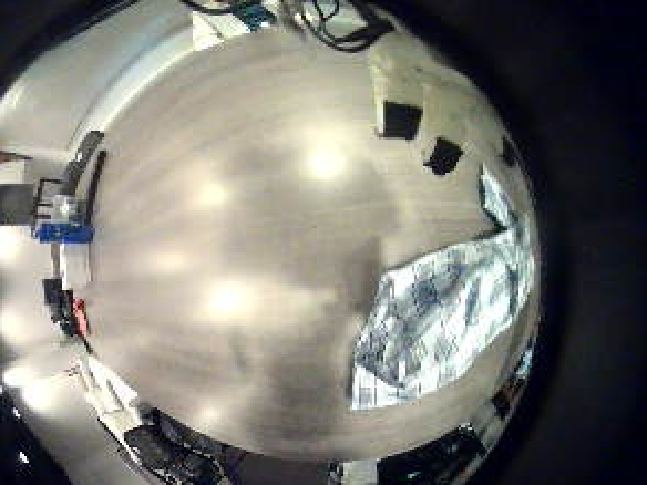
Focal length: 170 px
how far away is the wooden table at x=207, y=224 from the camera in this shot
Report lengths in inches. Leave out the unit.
8.1
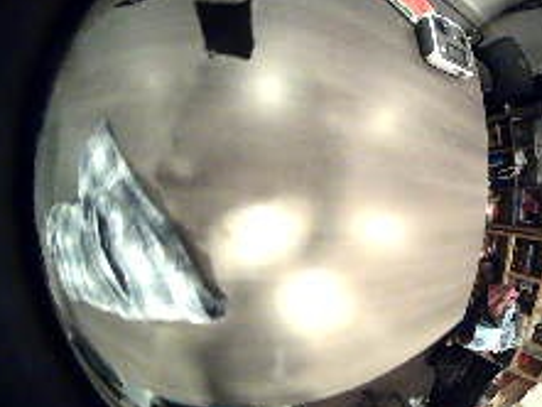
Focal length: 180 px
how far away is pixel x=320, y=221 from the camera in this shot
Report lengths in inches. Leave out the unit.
9.9
